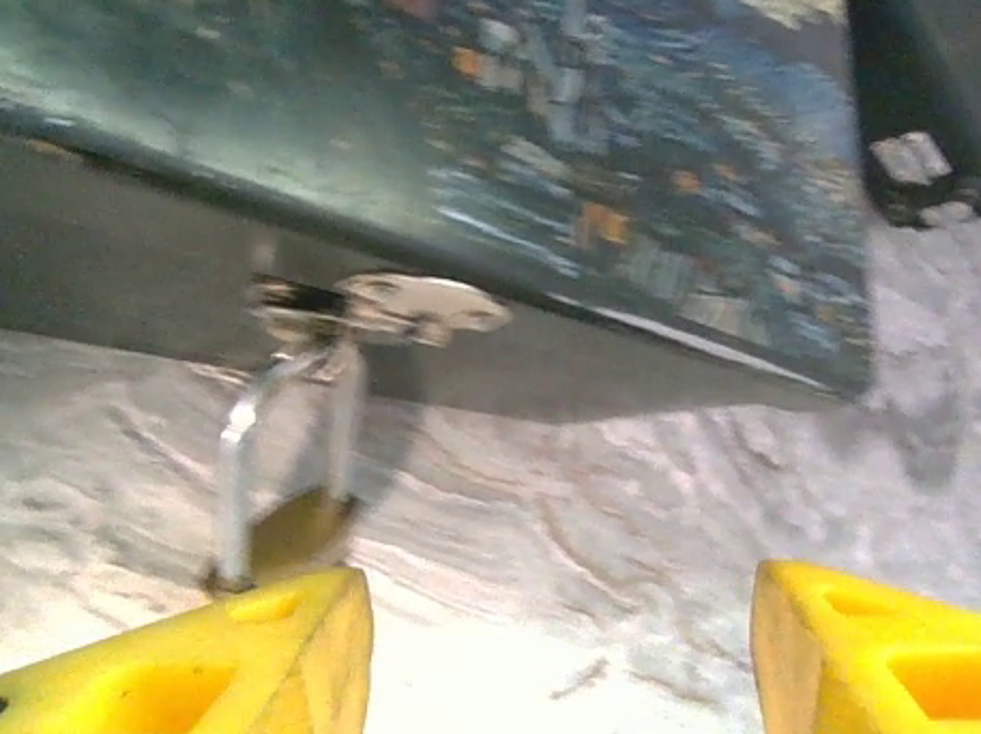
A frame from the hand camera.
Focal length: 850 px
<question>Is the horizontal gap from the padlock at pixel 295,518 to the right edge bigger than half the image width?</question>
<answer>Yes.</answer>
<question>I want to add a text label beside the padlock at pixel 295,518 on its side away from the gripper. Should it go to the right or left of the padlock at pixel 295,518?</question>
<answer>Left.</answer>
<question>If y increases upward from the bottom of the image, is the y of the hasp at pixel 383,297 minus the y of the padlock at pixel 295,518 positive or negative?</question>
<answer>Positive.</answer>
